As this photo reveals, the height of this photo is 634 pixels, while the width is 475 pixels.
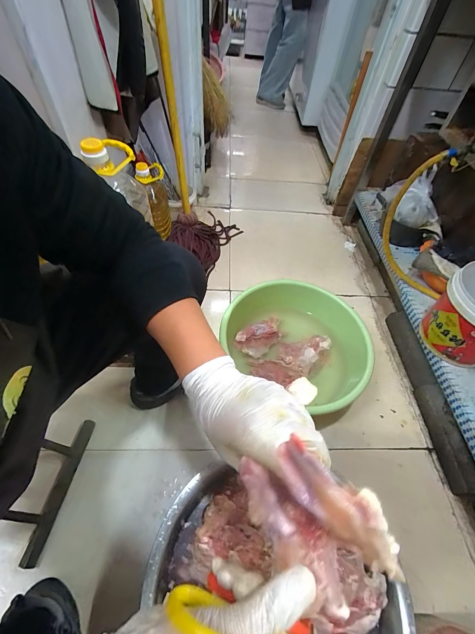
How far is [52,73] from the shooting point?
2.667 ft

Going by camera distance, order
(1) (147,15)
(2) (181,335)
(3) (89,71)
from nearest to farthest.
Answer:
(2) (181,335)
(3) (89,71)
(1) (147,15)

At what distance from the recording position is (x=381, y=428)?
0.861m

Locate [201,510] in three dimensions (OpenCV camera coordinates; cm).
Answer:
(-8.3, 43.9, 63.5)

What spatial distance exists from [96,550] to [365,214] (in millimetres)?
1587

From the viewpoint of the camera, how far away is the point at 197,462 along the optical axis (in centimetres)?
74.6

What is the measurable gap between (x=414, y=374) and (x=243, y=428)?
935mm

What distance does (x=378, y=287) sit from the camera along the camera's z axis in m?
1.237

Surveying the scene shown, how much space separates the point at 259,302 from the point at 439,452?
0.712 metres

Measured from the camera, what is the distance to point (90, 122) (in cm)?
89.7

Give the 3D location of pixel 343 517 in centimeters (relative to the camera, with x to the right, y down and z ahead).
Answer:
(7.8, 14.8, 20.6)

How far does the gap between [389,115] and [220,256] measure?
2.673 ft

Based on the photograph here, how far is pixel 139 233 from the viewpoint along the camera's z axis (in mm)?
362

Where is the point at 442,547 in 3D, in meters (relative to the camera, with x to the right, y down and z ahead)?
(0.519, 0.583, 0.707)

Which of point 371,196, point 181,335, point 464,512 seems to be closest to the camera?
point 181,335

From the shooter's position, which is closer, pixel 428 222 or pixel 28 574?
pixel 28 574

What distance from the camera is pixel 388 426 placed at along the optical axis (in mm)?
870

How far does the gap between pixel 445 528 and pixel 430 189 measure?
111.1 centimetres

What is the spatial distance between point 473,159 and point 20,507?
154.6 centimetres

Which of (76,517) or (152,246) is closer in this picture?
(152,246)

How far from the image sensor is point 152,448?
77.2 cm

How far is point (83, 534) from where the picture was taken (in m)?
0.646

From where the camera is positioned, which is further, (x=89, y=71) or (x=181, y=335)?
(x=89, y=71)
